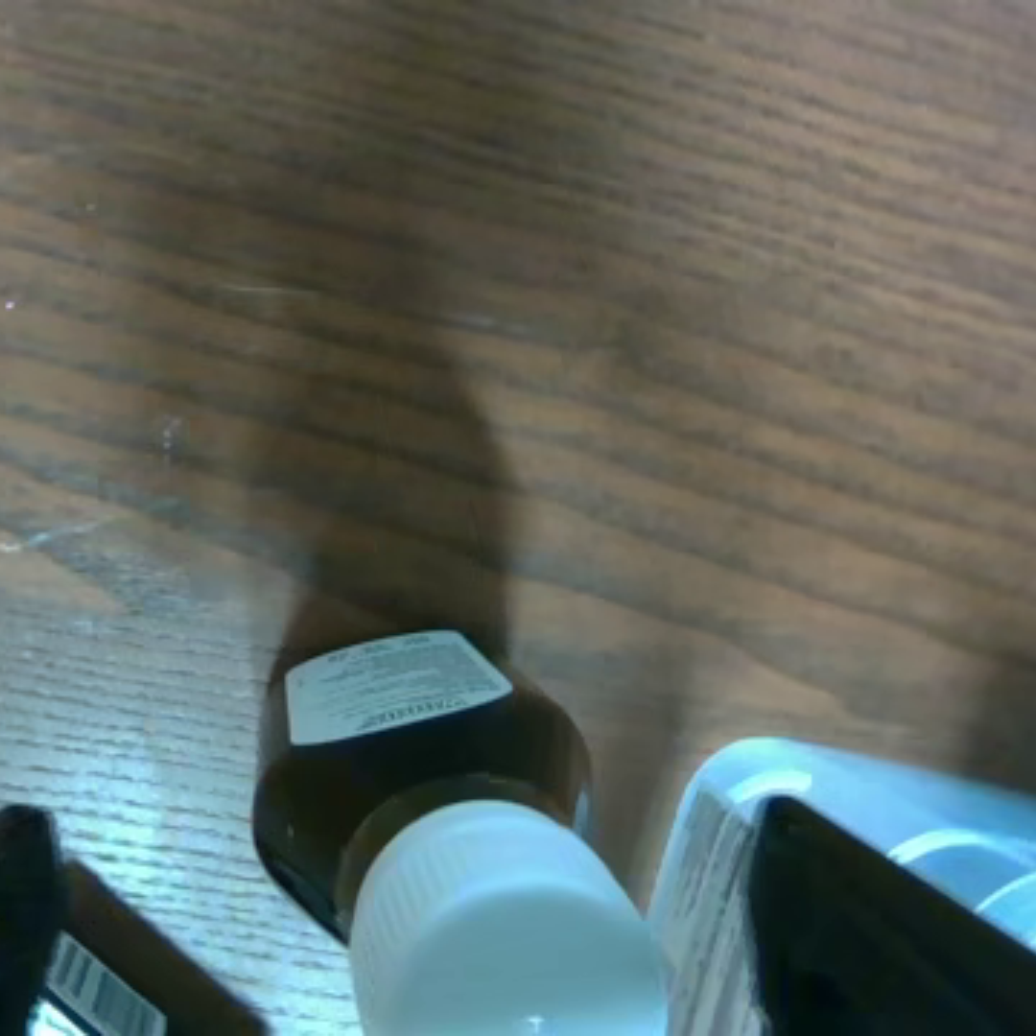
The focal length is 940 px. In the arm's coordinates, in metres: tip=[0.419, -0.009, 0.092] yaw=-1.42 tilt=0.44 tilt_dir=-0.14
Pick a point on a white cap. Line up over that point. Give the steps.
White cap: pixel (499, 933)
Spot straight below the gripper: (342, 762)
Offset right in the image ≈ 0.011 m
Offset up in the image ≈ -0.005 m
Image right, in the arm's axes = (cos(yaw), sin(yaw)) = (cos(-1.42), sin(-1.42)) = (0.150, -0.989)
Image up, in the arm's axes = (-sin(yaw), cos(yaw)) = (0.989, 0.150)
Move = offset right × image right + offset up × image up = 0.011 × (0.150, -0.989) + (-0.005) × (0.989, 0.150) = (-0.003, -0.012) m
New position = tip + move = (0.419, -0.009) + (-0.003, -0.012) = (0.416, -0.021) m
Distance to move = √((-0.003)² + (-0.012)²) = 0.012 m
Lined up to begin with (within 0.02 m)? 0.012 < 0.02, so yes
